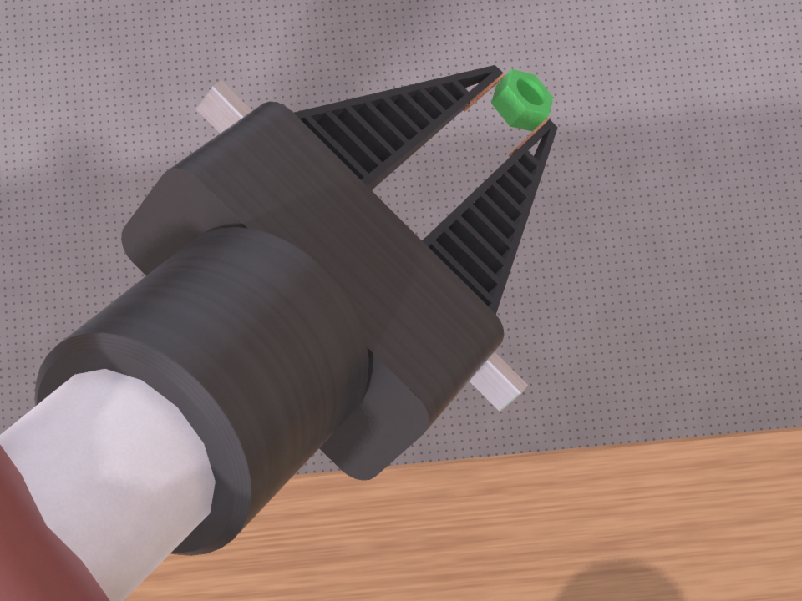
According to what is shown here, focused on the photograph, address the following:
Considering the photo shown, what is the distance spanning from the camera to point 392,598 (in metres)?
0.773

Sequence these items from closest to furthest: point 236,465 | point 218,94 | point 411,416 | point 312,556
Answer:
point 236,465, point 411,416, point 218,94, point 312,556

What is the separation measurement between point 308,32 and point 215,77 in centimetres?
11.4

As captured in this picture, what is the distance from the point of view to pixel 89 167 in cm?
174.5

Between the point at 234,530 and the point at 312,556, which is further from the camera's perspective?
the point at 312,556

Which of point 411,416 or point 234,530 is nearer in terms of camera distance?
point 234,530

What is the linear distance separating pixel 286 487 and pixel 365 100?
0.308 meters

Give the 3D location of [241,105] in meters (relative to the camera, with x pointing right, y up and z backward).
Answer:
(-0.049, 0.060, -0.490)

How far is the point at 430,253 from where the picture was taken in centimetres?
47.6

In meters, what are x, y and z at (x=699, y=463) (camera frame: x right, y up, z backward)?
(0.146, -0.080, -0.782)

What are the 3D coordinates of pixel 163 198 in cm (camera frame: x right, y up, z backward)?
(-6.7, 2.9, -44.9)

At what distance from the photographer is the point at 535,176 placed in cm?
55.5

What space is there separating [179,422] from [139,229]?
0.301ft

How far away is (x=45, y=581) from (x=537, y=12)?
1502 millimetres

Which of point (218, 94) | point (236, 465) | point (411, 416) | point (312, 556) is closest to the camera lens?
point (236, 465)

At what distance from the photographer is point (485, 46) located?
176.4 centimetres

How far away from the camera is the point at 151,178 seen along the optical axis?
68.59 inches

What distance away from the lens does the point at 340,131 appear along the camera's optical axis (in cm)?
50.5

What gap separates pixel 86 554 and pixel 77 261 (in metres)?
1.405

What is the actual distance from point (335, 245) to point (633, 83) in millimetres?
1347

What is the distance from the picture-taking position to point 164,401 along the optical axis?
387 millimetres

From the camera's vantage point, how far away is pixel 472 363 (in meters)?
0.462

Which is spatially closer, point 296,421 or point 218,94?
point 296,421
